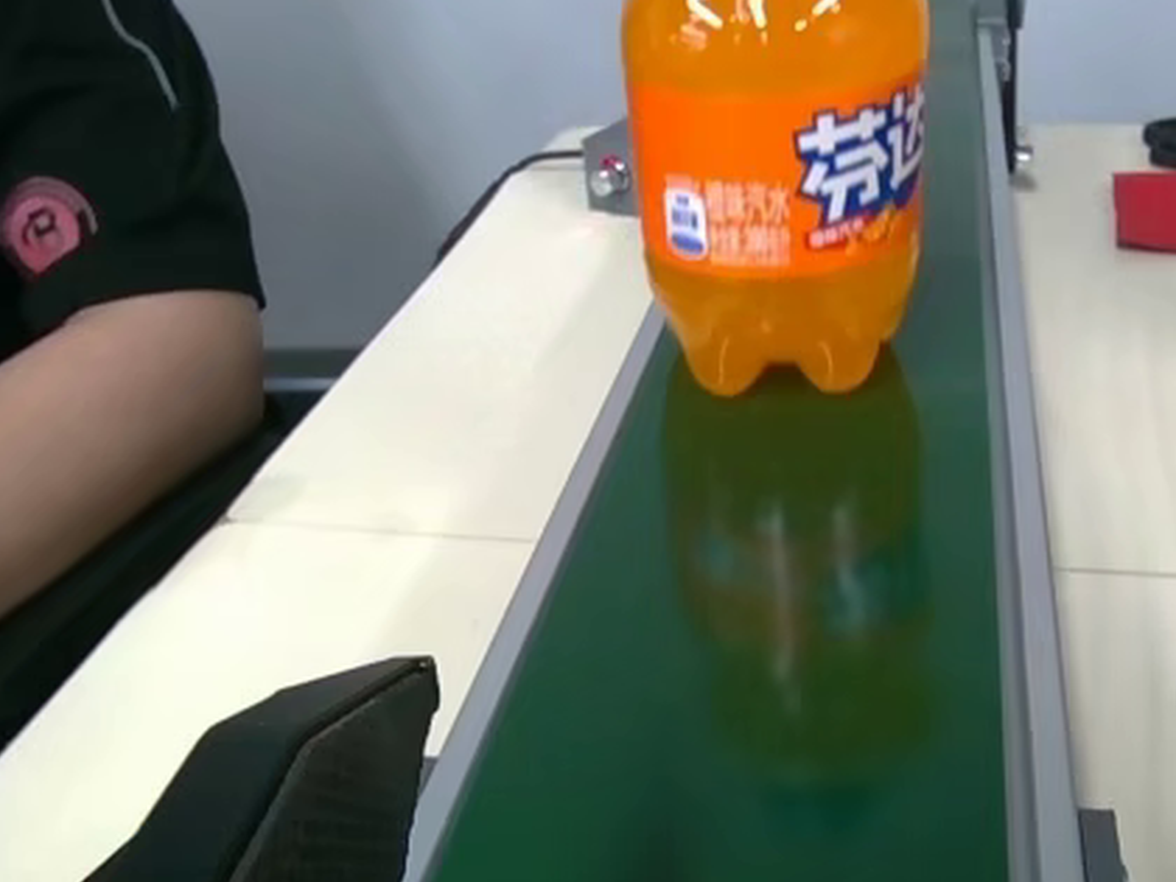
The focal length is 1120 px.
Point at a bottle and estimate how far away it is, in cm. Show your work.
Location: (779, 149)
Edge pixels: (634, 161), (922, 161)
Size in pixels = 922 - 634 = 288 px
Actual size ~ 6.0 cm
Depth = focal length * actual size / size in pixels = 1120 * 6.0 / 288 = 23.3 cm
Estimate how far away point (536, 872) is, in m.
0.154
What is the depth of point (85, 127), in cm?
51.0
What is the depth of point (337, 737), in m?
0.080
